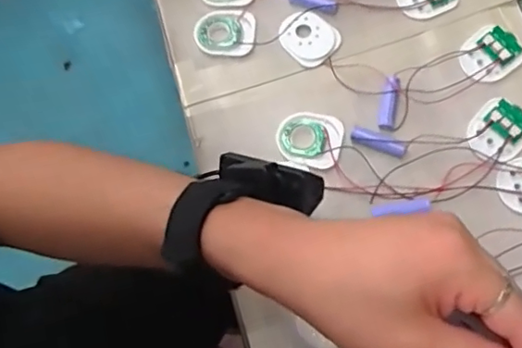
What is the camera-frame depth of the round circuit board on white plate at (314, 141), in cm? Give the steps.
Edges: (275, 140), (343, 140)
Actual size across the view ≈ 6.0 cm
Apparent size = 343 - 275 = 68 px
Focal length ≈ 550 px
Depth = focal length × actual size / apparent size = 550 × 6.0 / 68 = 48.5 cm
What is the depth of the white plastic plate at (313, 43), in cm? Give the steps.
Edges: (285, 19), (329, 58)
Actual size across the view ≈ 5.6 cm
Apparent size = √((329 - 285)² + (58 - 19)²) = 59 px
Depth = focal length × actual size / apparent size = 550 × 5.6 / 59 = 52.2 cm
